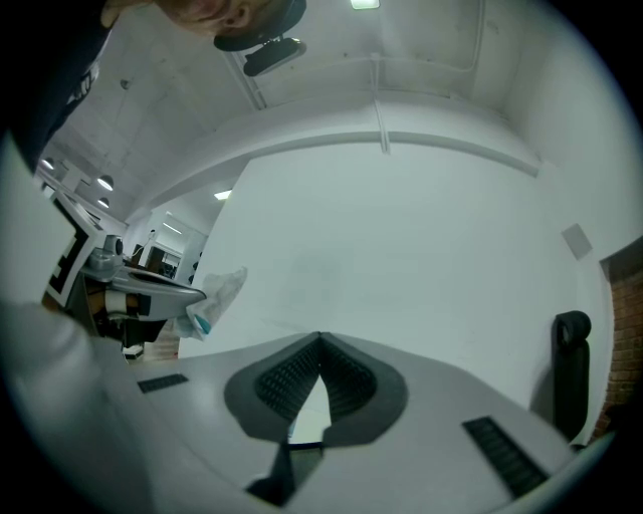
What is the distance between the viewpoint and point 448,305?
1.377 feet

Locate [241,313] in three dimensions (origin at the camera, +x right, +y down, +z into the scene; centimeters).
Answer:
(-35.5, 24.7, 59.3)

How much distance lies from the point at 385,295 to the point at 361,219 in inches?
12.59

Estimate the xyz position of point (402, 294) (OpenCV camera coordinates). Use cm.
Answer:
(27.2, 12.8, 47.7)

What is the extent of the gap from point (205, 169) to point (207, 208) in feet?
9.846

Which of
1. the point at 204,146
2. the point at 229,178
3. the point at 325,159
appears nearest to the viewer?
the point at 325,159

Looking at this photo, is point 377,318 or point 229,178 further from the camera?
point 229,178

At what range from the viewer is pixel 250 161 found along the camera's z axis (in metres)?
1.040

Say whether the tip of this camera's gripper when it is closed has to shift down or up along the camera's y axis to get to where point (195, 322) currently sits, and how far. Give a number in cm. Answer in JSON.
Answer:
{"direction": "down", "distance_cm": 2.2}

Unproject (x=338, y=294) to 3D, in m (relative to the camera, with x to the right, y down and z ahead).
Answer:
(0.054, 0.134, 0.531)

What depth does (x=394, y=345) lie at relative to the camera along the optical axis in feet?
1.403

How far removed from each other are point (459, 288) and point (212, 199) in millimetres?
4563

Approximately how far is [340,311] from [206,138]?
344.2cm

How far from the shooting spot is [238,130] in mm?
1421

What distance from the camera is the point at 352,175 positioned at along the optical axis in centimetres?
71.2

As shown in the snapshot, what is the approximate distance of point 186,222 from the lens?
10.307 feet

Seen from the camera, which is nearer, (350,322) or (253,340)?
(350,322)

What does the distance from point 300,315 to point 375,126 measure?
1151mm

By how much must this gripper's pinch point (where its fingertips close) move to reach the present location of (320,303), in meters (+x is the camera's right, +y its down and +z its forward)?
(0.000, 0.116, 0.428)

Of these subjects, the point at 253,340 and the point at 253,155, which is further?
the point at 253,155

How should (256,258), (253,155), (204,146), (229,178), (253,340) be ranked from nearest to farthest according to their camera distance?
1. (253,340)
2. (256,258)
3. (253,155)
4. (229,178)
5. (204,146)

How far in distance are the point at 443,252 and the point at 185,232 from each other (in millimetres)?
5114

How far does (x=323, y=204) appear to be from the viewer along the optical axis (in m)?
0.686

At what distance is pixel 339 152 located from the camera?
808 millimetres

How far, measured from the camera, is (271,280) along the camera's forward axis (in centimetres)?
61.3

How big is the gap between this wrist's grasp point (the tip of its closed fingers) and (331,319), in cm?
43.6

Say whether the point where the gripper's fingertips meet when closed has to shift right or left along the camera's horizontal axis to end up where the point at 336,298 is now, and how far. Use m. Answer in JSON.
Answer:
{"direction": "right", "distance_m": 0.054}
